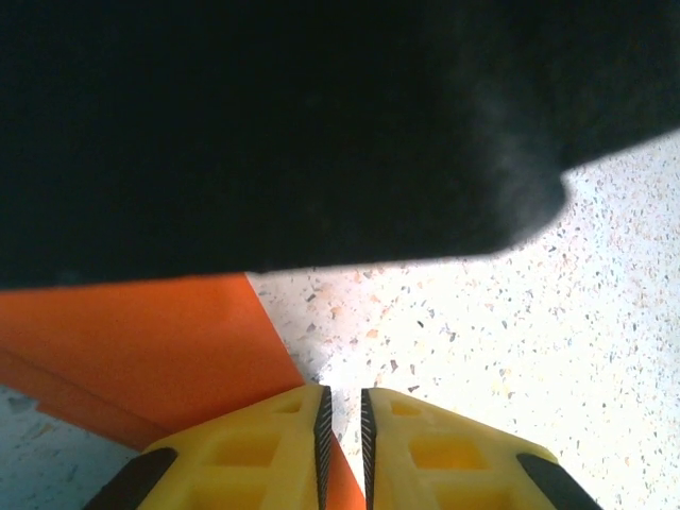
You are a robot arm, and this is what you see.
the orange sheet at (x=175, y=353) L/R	left
